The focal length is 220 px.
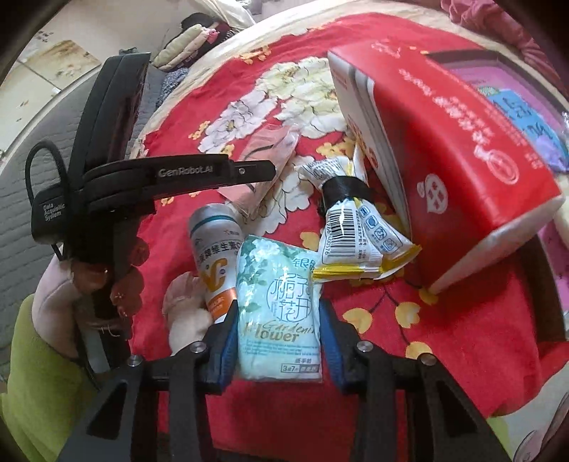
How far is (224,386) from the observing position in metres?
0.07

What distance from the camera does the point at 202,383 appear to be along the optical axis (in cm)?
6.3

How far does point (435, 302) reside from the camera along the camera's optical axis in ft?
0.35

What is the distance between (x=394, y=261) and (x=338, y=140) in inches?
5.12

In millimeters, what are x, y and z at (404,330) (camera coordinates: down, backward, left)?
(49, -108, -72)

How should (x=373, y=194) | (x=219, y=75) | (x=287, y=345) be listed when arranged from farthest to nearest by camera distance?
1. (x=219, y=75)
2. (x=373, y=194)
3. (x=287, y=345)

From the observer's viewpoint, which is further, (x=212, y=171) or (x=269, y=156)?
(x=269, y=156)

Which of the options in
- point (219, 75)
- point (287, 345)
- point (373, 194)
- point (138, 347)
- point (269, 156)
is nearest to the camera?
point (287, 345)

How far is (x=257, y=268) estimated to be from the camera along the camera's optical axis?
0.360 feet

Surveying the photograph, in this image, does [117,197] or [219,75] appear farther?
[219,75]

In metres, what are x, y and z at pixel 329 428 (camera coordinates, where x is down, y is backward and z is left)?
(0.114, -0.101, -0.030)

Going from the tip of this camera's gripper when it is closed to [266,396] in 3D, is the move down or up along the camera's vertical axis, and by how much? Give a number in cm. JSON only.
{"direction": "down", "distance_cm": 6.9}

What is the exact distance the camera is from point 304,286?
11.1cm

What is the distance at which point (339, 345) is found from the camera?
0.08 metres

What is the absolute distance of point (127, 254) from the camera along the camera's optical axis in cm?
10.4

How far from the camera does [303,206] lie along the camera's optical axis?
0.18 meters

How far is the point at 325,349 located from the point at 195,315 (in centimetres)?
9.8

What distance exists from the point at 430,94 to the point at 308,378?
0.506ft

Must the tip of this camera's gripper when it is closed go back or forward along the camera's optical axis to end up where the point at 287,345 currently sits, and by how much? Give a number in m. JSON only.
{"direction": "back", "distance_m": 0.033}

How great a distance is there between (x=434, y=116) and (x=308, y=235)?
0.12 m

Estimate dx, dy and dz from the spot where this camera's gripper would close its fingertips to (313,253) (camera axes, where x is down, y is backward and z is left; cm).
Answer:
(-3.4, 0.0, -1.8)

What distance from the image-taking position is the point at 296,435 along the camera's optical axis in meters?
0.11

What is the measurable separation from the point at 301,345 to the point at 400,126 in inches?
4.50

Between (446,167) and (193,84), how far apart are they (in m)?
0.98

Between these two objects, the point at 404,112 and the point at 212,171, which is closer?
the point at 404,112

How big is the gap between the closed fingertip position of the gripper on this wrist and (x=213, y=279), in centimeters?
5.8

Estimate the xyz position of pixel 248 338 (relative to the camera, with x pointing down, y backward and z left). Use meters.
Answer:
(0.042, -0.095, 0.016)
